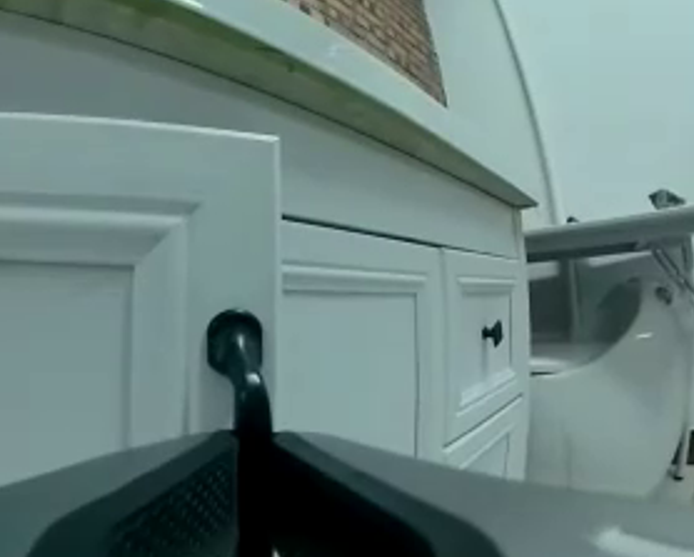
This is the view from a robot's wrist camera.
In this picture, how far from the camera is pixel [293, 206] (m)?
0.259 metres
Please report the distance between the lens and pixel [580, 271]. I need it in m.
1.365 metres
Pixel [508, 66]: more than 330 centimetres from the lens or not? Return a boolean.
false
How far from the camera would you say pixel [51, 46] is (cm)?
13.1 centimetres
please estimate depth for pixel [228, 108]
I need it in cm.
22.0 centimetres
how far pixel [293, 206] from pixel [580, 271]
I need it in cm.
142.3 centimetres
